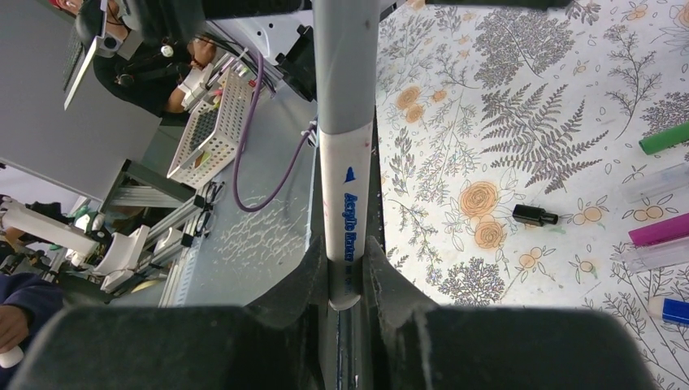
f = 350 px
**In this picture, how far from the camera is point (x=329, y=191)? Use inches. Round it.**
Roughly 4 inches from the viewpoint.

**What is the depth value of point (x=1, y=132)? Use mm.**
Around 1694 millimetres.

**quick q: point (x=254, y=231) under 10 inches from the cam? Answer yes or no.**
No.

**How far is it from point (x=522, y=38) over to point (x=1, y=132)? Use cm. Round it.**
The distance is about 229 centimetres.

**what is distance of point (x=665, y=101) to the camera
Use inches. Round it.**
Point (x=665, y=101) sits about 11 inches away.

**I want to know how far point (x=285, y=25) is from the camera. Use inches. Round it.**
Roughly 18 inches from the viewpoint.

